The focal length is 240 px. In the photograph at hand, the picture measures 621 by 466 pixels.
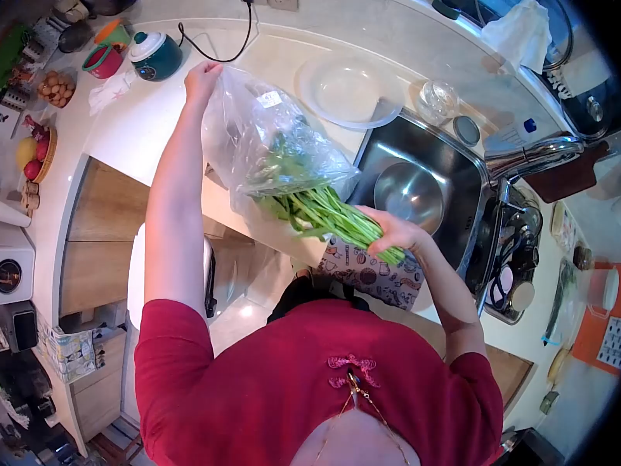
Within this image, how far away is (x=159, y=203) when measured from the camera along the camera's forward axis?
243 millimetres

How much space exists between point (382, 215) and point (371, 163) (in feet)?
1.266

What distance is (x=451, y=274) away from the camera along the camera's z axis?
36.1 centimetres

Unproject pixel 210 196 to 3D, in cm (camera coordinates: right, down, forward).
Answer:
(-22.8, -8.4, 50.8)

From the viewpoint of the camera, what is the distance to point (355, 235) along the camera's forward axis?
41.7cm

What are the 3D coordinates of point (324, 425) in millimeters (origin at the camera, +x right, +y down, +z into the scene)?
(17, 159, 149)

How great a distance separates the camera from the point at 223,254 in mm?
1334

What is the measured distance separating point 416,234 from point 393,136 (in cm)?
48.1

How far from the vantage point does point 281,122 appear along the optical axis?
35.2 cm

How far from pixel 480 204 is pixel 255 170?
2.110ft

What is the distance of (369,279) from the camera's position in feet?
1.726

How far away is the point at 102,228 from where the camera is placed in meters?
0.746

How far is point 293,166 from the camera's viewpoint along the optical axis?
0.332m

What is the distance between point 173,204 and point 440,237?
2.318ft

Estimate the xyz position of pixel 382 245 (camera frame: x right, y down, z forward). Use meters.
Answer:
(0.126, 0.022, 0.402)

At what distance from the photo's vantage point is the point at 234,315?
1.282 metres

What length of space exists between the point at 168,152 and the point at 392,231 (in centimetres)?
37.9
